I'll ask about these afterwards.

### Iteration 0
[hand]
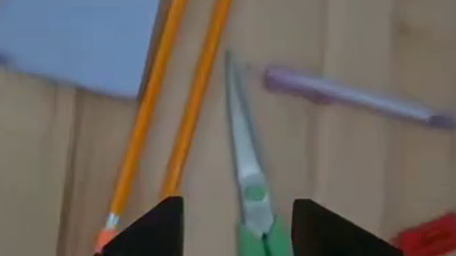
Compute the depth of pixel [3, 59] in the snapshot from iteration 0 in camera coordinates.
Somewhere near 21 centimeters.
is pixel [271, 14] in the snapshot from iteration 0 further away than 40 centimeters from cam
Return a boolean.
False

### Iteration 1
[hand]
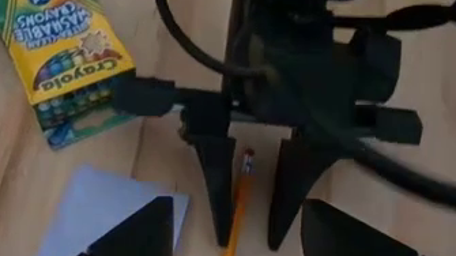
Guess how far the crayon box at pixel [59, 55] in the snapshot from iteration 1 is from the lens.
It's about 29 centimeters away.
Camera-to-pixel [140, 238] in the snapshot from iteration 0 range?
Looks like 8 centimeters.

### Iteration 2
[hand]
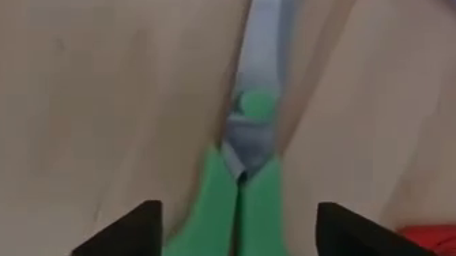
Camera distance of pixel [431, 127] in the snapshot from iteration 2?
Roughly 17 centimeters from the viewpoint.
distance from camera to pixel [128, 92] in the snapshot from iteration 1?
24 centimeters.

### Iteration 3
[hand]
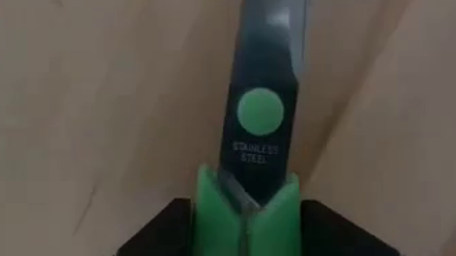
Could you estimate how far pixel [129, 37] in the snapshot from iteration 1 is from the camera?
Roughly 34 centimeters.

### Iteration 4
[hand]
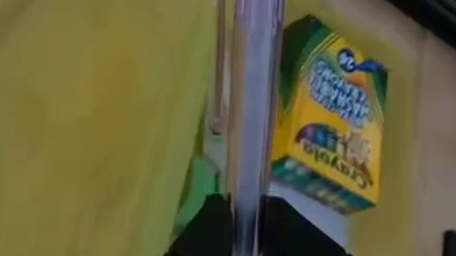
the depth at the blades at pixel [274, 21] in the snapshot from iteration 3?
Roughly 10 centimeters.
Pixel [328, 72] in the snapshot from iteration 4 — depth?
The camera is 27 centimeters from pixel [328, 72] in the snapshot from iteration 4.
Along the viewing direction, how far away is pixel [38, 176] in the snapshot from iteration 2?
13 centimeters.
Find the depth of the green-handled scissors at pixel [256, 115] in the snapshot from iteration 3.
Maybe 10 centimeters.
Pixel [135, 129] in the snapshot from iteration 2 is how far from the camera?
Roughly 14 centimeters from the viewpoint.
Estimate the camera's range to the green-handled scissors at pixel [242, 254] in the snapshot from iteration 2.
15 centimeters from the camera.
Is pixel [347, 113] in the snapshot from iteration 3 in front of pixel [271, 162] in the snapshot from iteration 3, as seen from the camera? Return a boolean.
False
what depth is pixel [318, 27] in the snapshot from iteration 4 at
That's 28 centimeters.
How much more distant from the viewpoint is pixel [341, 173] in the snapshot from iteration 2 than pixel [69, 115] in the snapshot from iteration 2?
About 3 centimeters.
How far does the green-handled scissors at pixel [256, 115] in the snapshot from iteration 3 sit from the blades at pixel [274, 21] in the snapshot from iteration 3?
2 centimeters
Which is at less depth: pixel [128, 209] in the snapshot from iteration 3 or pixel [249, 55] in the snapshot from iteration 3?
Pixel [249, 55] in the snapshot from iteration 3.
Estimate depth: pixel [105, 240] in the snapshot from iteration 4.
21 centimeters or so.
